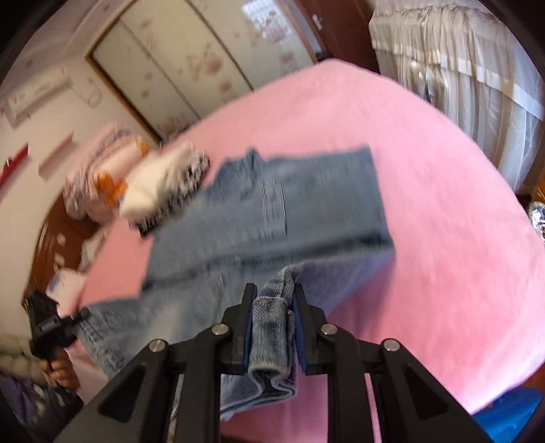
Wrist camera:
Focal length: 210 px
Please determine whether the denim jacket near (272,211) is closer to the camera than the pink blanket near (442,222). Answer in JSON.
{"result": false}
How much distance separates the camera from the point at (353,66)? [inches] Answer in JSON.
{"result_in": 28.3}
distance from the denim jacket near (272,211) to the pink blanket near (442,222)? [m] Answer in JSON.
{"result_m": 0.292}
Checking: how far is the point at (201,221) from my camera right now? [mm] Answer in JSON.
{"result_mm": 485}
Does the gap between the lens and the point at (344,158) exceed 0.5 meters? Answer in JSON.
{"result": false}
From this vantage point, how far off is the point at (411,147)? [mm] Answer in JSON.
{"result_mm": 308}
